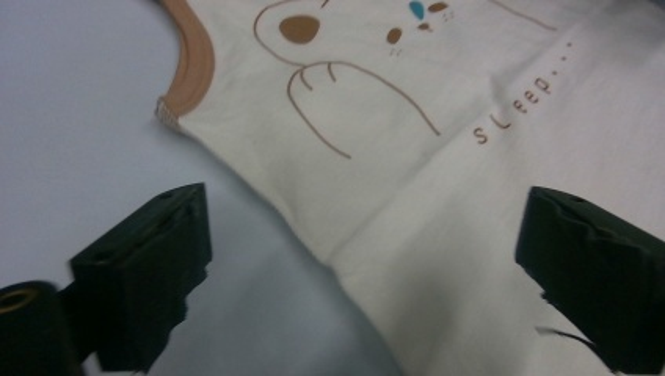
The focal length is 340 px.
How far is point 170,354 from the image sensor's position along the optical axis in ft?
0.342

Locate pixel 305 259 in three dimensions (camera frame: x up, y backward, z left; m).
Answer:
(-0.025, -0.122, 0.010)

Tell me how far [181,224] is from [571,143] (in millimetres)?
169

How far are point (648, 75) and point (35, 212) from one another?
29.5cm

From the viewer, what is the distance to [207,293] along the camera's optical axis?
114 mm

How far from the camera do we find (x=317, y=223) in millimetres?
128

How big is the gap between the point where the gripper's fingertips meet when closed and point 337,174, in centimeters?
3.0

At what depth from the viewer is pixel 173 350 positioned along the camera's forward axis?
0.105 metres

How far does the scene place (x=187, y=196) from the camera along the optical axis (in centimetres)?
8.2

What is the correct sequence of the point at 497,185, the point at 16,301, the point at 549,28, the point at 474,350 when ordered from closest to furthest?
the point at 16,301 < the point at 474,350 < the point at 497,185 < the point at 549,28

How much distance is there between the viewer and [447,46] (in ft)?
0.604

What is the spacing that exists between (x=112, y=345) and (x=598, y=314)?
0.093 m

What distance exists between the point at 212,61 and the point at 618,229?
0.166m

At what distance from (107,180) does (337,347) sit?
10.6 cm

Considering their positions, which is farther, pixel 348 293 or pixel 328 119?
pixel 328 119

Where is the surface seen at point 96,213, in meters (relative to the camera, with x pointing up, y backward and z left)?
(-0.009, -0.124, 0.087)

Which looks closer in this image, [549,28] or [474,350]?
[474,350]

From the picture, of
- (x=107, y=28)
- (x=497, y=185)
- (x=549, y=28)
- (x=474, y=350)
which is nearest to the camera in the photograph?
(x=474, y=350)

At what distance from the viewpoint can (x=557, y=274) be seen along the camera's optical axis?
78 mm

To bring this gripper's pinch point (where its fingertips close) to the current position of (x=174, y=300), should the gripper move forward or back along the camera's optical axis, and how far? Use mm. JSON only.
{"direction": "back", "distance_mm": 40}

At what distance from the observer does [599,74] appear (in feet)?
0.599

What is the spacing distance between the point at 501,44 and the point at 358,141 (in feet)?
0.360

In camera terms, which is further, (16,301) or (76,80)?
(76,80)

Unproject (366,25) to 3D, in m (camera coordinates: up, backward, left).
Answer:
(0.090, -0.187, -0.018)

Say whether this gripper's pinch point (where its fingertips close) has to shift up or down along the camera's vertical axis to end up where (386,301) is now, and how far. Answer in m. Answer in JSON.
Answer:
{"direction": "down", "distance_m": 0.031}

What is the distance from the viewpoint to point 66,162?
5.25 inches

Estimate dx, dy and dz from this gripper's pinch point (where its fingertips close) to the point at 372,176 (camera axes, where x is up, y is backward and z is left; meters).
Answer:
(0.012, -0.027, -0.007)
